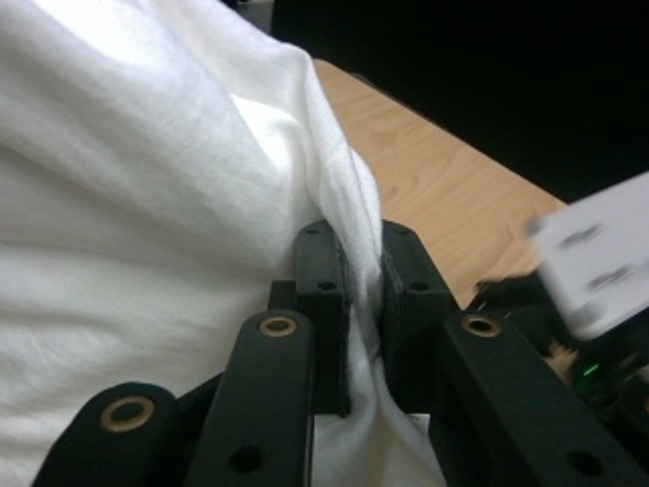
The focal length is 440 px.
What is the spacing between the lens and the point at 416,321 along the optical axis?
78mm

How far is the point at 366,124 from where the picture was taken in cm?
48.8

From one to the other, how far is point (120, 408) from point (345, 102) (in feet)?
1.641

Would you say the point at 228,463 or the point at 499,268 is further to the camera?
the point at 499,268

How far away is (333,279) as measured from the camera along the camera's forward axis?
0.268 feet

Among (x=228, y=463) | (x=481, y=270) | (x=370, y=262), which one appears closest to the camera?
(x=228, y=463)

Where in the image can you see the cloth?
(86, 203)

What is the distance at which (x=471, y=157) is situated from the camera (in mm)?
472

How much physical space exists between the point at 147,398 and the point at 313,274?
0.036 metres

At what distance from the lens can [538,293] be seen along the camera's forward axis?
22.9 cm

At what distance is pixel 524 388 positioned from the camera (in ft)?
0.188

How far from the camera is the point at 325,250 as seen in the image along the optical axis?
93 millimetres

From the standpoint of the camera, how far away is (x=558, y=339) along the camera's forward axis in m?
0.220

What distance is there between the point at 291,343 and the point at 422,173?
39.3 centimetres

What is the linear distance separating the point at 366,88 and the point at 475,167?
0.182 metres

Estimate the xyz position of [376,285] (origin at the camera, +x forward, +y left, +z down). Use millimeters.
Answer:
(91, -11, 9)

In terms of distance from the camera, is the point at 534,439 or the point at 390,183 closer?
the point at 534,439

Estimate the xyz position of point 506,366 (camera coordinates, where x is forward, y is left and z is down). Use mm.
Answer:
(62, -25, 17)
